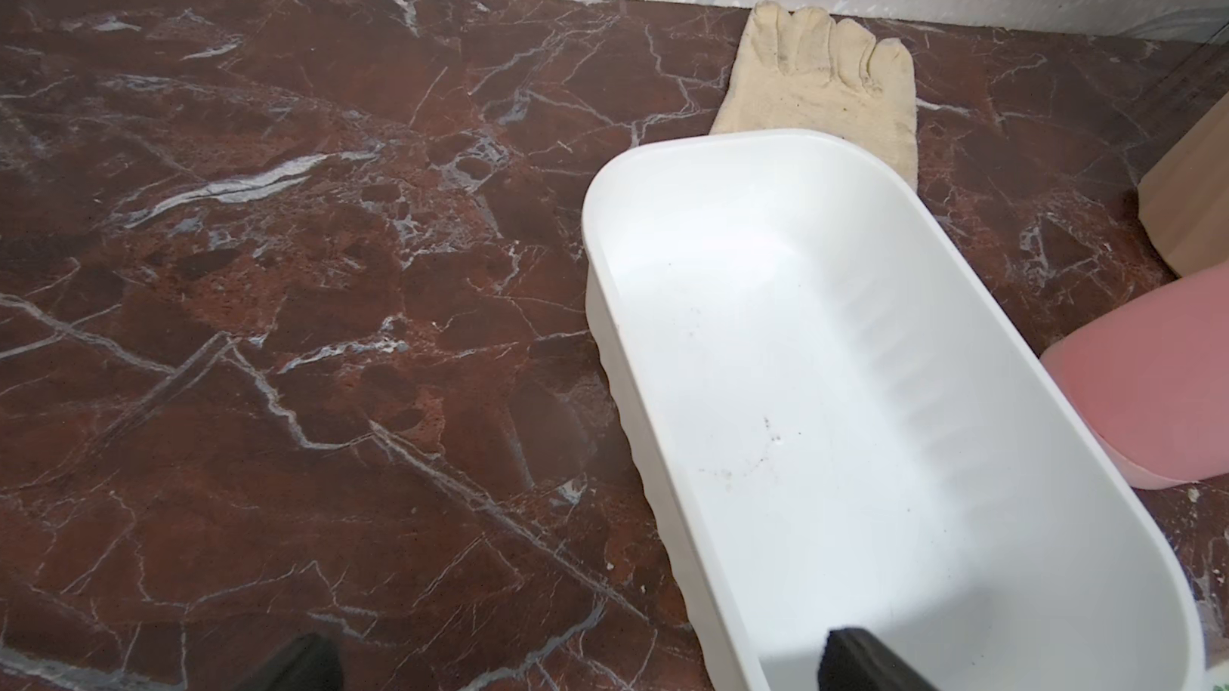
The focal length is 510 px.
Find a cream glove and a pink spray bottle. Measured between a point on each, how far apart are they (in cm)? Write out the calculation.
Cream glove: pixel (821, 75), depth ≈ 37.4 cm
Pink spray bottle: pixel (1176, 373), depth ≈ 22.4 cm
Gap across the image ≈ 22.1 cm
Depth gap = 37.4 − 22.4 = 15.0 cm
Straight-line distance = √(gap across the image² + depth gap²) = √(22.1² + 15.0²) = 26.7 cm
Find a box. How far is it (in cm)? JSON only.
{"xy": [836, 388], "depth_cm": 25.7}
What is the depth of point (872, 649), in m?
0.083
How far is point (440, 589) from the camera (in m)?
0.197
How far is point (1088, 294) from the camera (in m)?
0.325
